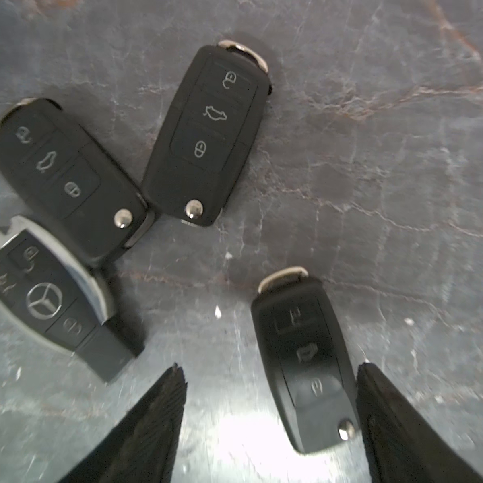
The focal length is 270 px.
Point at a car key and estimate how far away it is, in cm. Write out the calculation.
Pixel: (307, 368)
Edges: (265, 373), (346, 350)
Apparent span = sqrt((346 - 265)**2 + (373 - 350)**2) = 84 px
Real span ~ 3.3 cm
Depth = focal length * real span / apparent span = 270 * 3.3 / 84 = 10.6 cm
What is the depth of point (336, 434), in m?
0.106
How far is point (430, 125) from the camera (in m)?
0.121
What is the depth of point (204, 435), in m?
0.123
